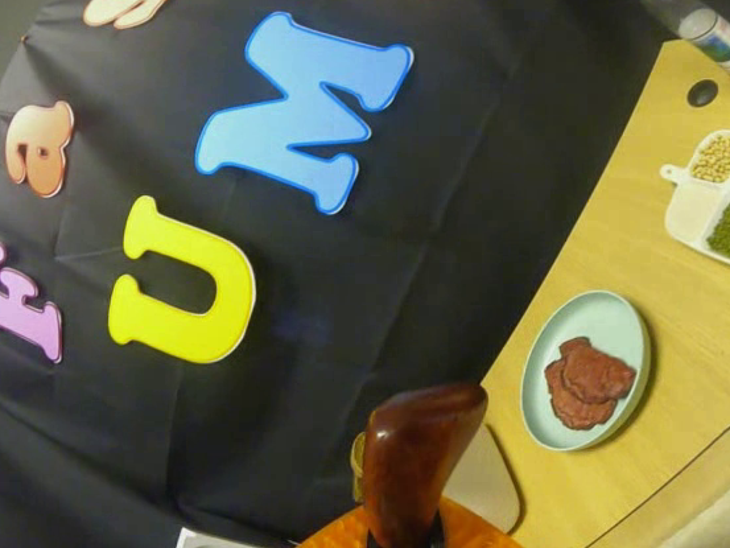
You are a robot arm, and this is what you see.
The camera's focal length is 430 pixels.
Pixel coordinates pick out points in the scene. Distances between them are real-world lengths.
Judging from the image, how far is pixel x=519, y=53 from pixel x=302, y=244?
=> ~0.545 m
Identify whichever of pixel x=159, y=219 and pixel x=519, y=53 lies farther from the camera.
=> pixel x=159, y=219
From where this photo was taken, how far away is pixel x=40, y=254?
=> ~0.764 m
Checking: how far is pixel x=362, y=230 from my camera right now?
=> ~0.743 m
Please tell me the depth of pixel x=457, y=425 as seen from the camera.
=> ~0.085 m
